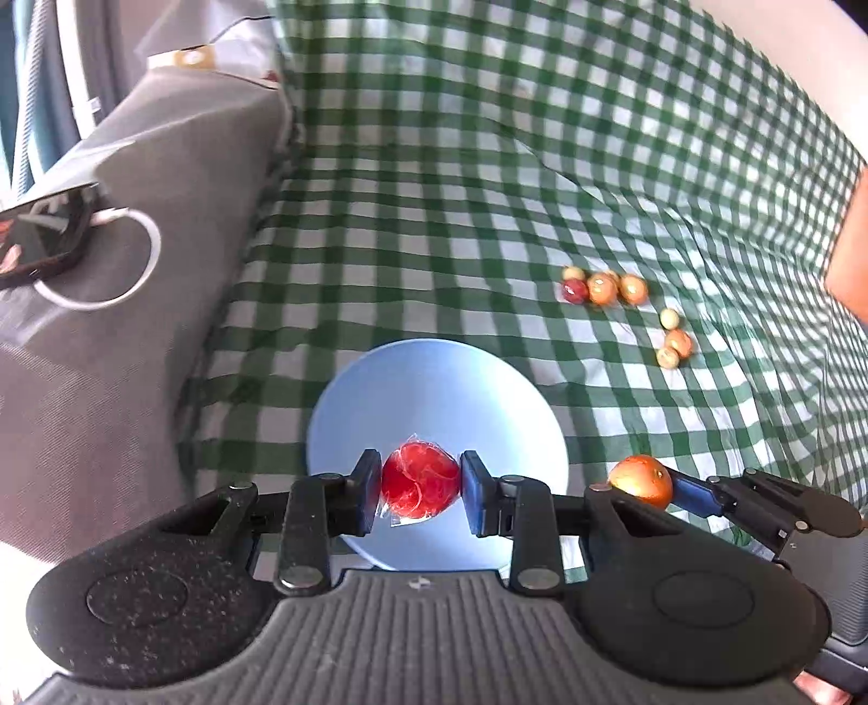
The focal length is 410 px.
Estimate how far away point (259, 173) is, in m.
0.397
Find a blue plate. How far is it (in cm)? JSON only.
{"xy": [453, 395], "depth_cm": 33.7}
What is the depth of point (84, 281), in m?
0.169
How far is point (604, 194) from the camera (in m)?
0.571
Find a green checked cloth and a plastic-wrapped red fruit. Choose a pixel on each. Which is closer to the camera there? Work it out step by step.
Green checked cloth: pixel (480, 148), depth ≈ 54.2 cm
Plastic-wrapped red fruit: pixel (420, 475), depth ≈ 13.6 cm
Depths: 13.6 < 54.2
Closer to the camera: plastic-wrapped red fruit
